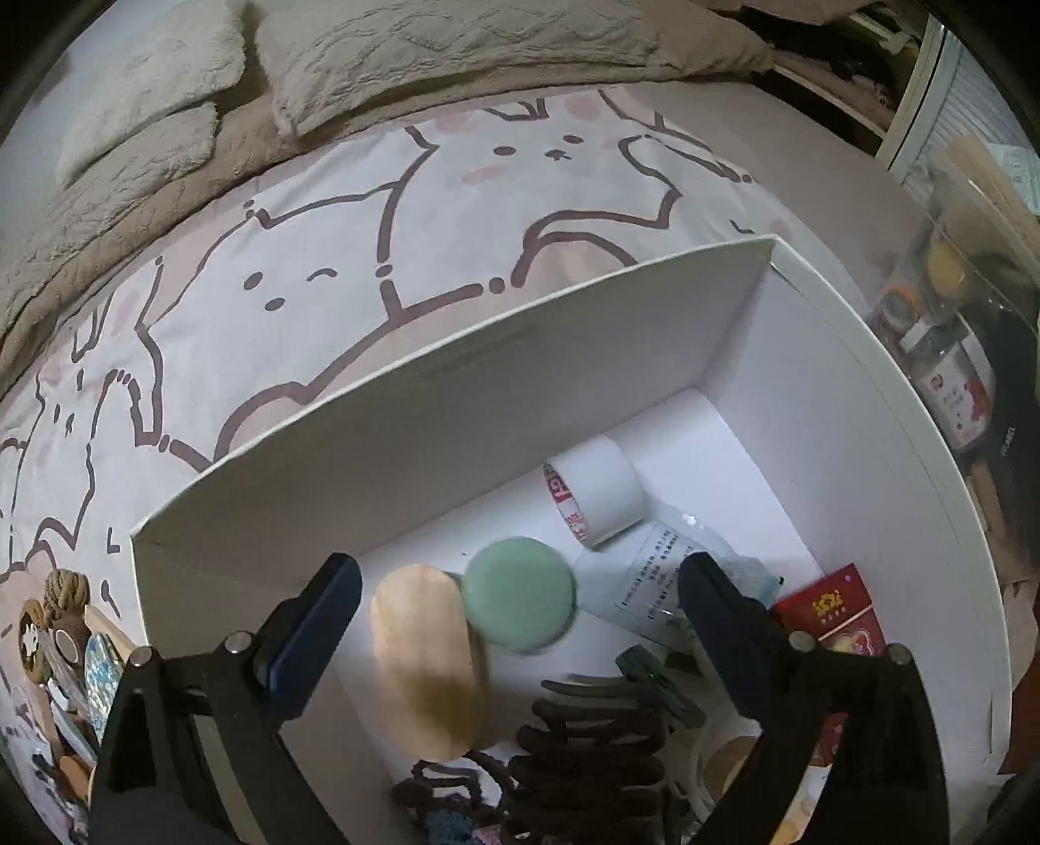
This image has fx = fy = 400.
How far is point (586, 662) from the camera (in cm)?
16.2
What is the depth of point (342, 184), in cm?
30.4
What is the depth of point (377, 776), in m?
0.13
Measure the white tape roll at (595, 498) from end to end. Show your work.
Physical span ~ 4.2 cm
Opposite edges: (573, 447), (620, 532)
Span in pixels = sqrt((620 - 573)**2 + (532 - 447)**2) = 97 px
